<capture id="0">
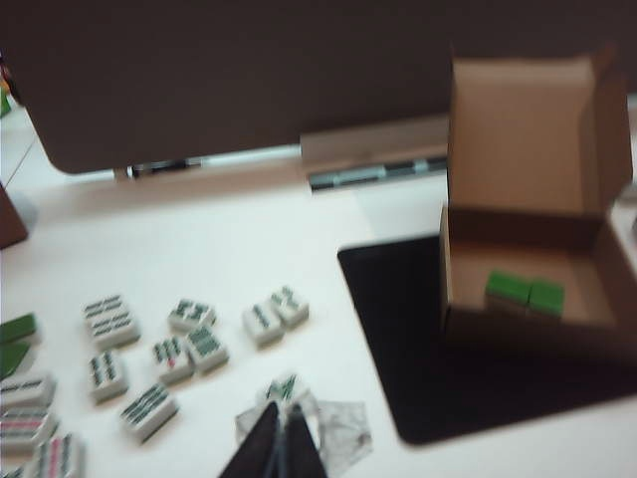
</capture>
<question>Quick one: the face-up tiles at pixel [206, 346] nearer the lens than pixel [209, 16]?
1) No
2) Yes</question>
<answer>2</answer>
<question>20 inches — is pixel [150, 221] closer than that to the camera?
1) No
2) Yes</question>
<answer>1</answer>
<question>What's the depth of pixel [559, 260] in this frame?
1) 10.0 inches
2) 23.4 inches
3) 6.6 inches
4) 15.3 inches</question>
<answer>2</answer>
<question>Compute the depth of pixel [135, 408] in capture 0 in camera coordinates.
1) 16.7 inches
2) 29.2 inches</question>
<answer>1</answer>
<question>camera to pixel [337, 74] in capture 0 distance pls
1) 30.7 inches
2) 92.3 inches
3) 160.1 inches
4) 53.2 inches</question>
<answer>1</answer>
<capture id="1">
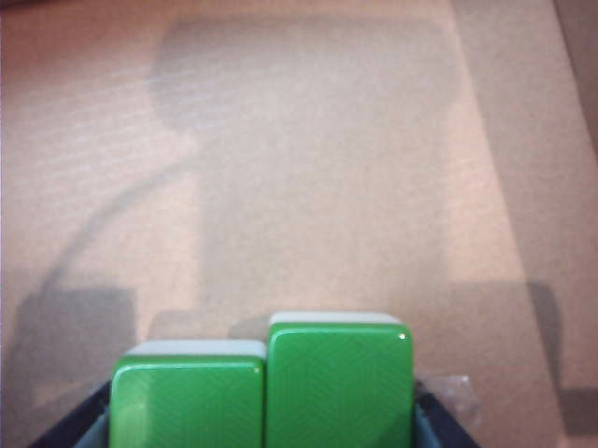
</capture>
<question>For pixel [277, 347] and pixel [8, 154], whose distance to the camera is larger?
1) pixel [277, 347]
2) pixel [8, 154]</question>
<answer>2</answer>
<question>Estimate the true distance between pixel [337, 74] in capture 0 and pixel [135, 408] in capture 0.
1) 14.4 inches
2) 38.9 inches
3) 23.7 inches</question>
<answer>3</answer>
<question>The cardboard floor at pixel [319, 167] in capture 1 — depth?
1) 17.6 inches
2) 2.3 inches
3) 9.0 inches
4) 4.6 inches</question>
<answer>4</answer>
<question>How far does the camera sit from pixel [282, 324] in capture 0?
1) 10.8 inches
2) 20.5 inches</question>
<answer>2</answer>
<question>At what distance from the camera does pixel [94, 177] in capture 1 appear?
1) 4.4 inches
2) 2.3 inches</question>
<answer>1</answer>
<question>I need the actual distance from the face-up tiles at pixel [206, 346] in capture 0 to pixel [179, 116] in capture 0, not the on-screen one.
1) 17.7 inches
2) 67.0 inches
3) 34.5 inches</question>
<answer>1</answer>
